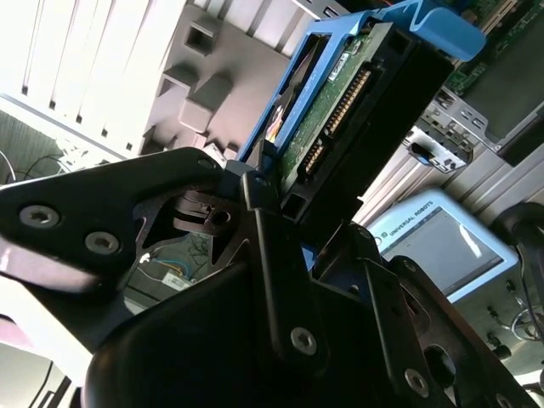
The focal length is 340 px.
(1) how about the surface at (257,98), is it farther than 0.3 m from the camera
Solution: Yes
